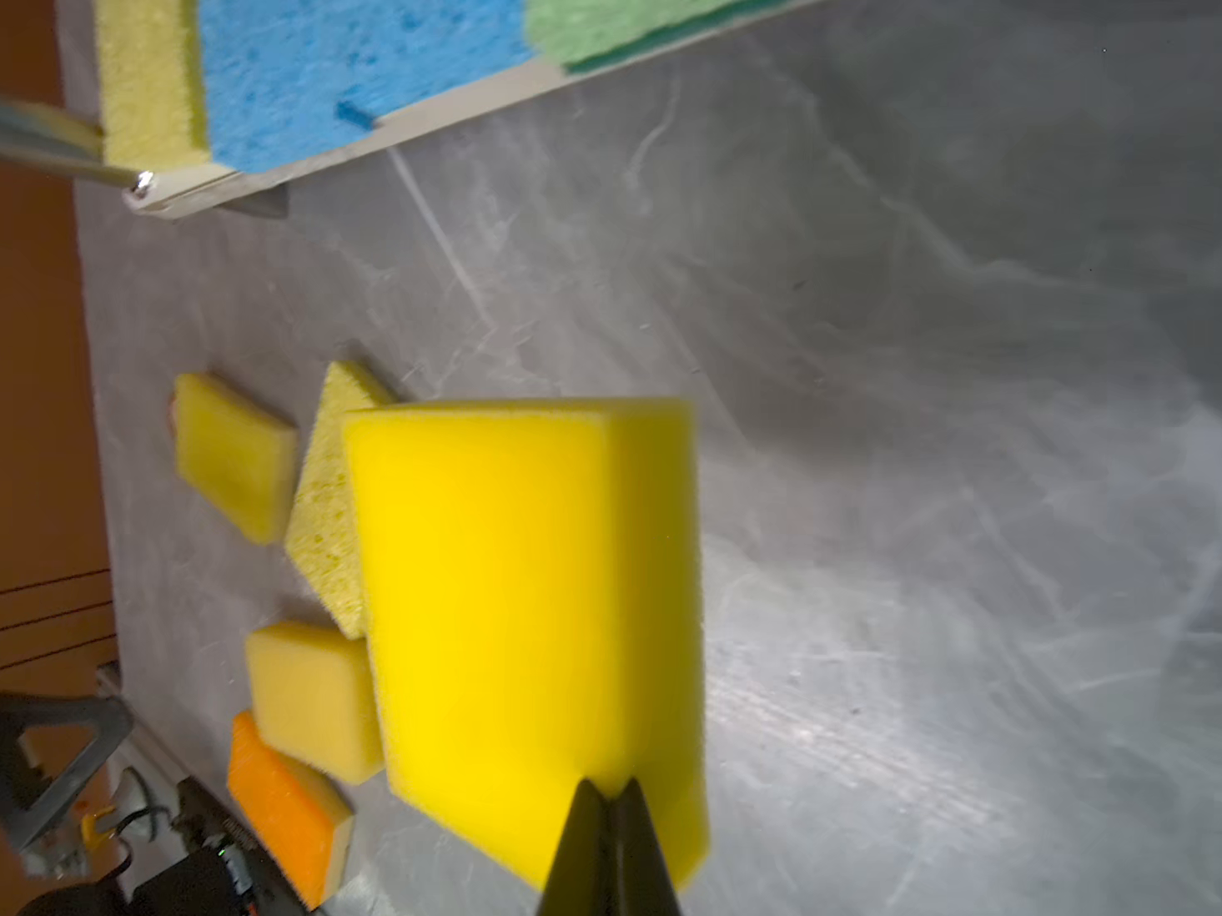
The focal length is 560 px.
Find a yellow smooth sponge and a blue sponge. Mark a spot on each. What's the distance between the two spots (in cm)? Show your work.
Yellow smooth sponge: at (523, 505), depth ≈ 9.1 cm
Blue sponge: at (312, 67), depth ≈ 16.8 cm
Gap across the image ≈ 14.2 cm
Depth gap = 16.8 - 9.1 = 7.7 cm
Straight-line distance = √(gap across the image² + depth gap²) = √(14.2² + 7.7²) = 16.2 cm
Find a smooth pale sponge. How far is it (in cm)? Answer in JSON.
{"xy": [233, 443], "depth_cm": 34.4}
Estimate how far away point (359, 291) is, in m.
0.292
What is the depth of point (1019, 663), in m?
0.158
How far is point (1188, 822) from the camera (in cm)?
14.3
